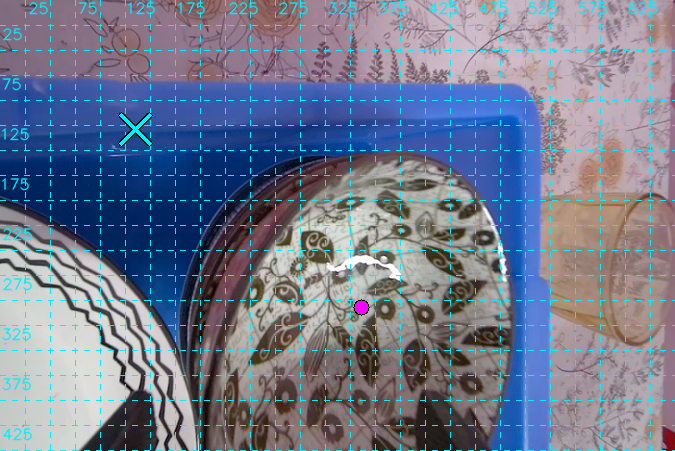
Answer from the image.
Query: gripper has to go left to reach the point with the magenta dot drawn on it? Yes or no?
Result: no
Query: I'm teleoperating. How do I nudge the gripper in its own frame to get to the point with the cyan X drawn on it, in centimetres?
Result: left: 3.5, up: 5.9, forward: 2.8
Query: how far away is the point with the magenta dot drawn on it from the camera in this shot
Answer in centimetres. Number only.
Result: 16.3
